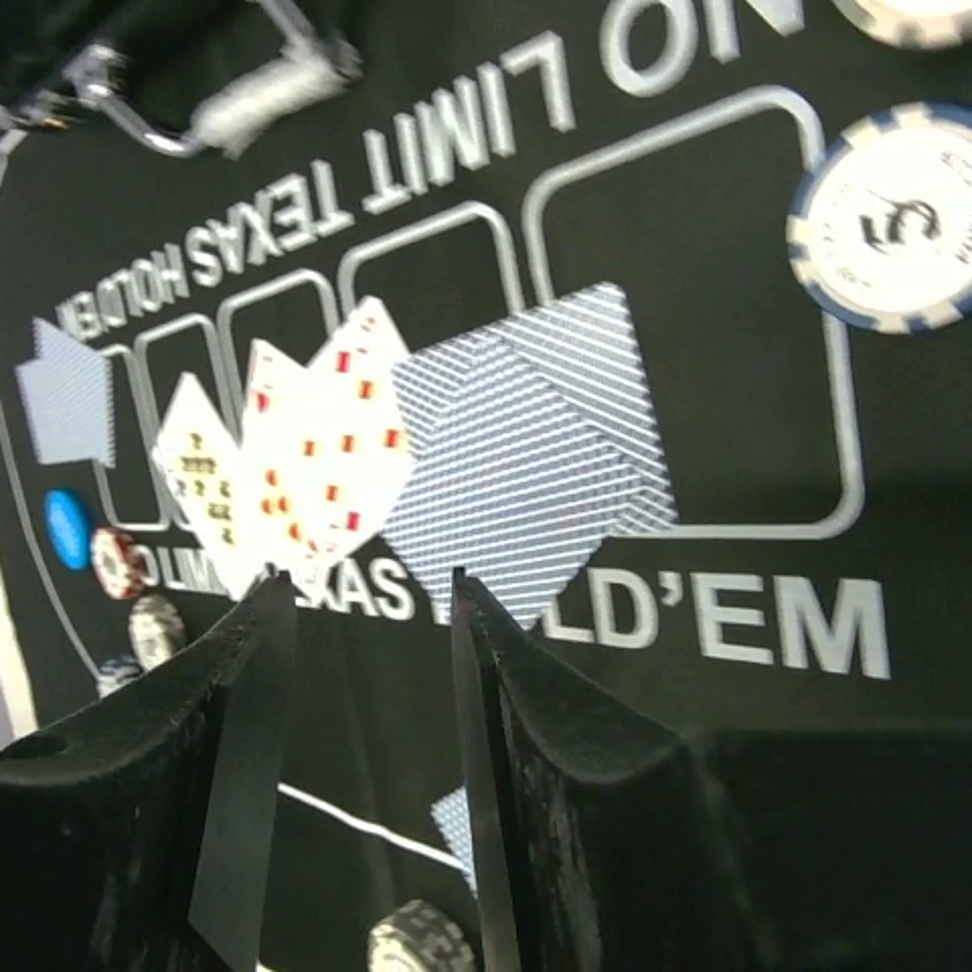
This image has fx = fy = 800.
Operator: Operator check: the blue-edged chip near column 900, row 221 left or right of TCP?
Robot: Right, judging by the image.
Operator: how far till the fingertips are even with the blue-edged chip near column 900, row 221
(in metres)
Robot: Something like 0.050 m.
